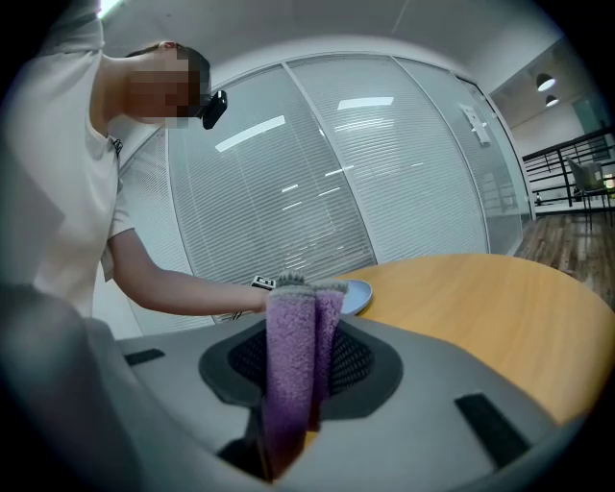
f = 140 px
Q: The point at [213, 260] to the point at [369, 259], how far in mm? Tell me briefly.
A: ~927mm
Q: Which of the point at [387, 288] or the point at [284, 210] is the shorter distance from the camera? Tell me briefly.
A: The nearer one is the point at [387, 288].
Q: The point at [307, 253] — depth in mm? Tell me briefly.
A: 784mm or so.
